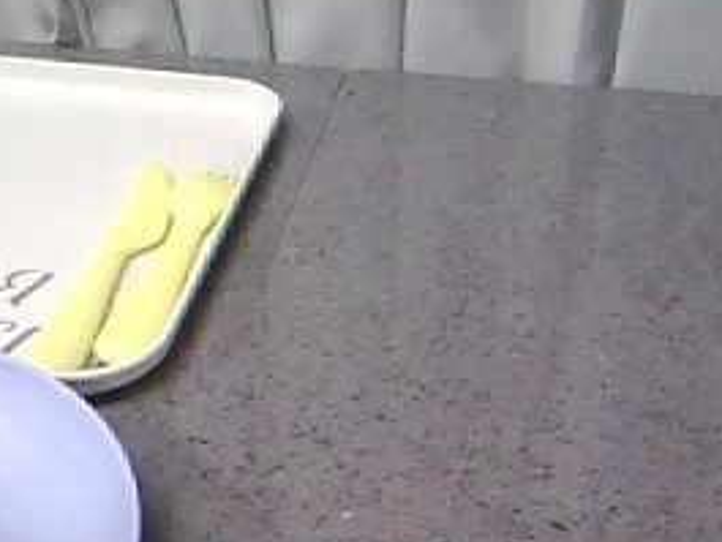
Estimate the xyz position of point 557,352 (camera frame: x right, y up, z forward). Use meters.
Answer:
(0.074, -0.031, 0.503)

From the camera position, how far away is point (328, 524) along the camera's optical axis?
1.368 ft

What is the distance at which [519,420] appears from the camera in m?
0.47

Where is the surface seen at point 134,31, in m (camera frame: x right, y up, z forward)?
(-0.123, 0.130, 0.745)

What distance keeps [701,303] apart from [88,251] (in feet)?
0.82

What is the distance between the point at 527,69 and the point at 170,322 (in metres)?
0.32

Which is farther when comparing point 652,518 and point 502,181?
point 502,181

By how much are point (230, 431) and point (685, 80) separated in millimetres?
366

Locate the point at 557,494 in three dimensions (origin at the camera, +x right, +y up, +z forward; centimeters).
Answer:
(6.4, -7.3, 43.1)

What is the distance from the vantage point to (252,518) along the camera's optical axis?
419mm

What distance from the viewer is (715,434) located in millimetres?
460

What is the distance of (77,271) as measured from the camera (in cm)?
54.0

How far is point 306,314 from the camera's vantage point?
52.2cm

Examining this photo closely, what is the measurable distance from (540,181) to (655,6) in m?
0.13

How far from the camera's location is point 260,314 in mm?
521

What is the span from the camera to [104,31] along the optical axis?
751 mm

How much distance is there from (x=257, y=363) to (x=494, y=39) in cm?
29.9

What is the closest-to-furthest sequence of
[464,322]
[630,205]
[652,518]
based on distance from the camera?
[652,518] < [464,322] < [630,205]

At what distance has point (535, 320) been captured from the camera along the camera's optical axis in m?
0.52

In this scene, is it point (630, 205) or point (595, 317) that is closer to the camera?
point (595, 317)

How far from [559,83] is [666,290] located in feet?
0.68

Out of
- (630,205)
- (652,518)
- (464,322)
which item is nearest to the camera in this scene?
(652,518)
